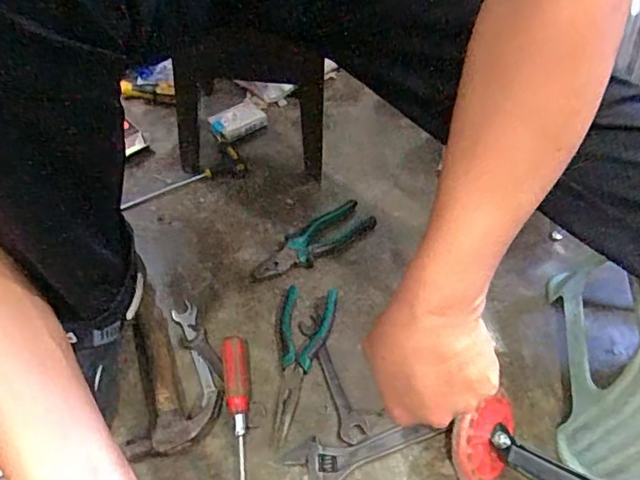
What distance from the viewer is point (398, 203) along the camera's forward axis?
0.798m

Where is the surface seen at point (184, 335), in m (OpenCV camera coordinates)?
(-0.166, 0.117, 0.635)

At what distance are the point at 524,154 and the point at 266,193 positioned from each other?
1.688 feet

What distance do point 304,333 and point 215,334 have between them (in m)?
0.110

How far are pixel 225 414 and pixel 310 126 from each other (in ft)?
1.286

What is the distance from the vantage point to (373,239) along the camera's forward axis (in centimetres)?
75.1

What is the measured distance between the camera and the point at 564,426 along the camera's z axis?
578 mm

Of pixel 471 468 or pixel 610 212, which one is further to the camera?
pixel 471 468

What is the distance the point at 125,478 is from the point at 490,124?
0.329 metres

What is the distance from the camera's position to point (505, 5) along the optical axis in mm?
294

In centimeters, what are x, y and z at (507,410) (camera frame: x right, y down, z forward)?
(20.1, 18.4, 55.5)

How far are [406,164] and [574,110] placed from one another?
55.8 cm

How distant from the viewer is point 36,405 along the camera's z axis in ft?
1.089

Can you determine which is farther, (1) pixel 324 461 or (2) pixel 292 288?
(2) pixel 292 288

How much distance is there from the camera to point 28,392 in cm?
33.2

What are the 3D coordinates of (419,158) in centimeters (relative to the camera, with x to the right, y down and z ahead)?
(16.5, -13.6, 85.7)

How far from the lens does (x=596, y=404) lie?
1.748 feet

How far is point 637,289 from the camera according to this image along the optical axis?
20.06 inches

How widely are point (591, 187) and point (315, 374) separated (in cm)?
35.4

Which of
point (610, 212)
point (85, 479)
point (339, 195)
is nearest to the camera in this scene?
point (85, 479)

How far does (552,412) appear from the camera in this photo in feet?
1.991

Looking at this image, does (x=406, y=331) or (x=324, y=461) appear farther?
(x=324, y=461)

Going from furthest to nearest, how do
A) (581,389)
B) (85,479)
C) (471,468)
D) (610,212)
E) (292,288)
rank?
1. (292,288)
2. (581,389)
3. (471,468)
4. (610,212)
5. (85,479)
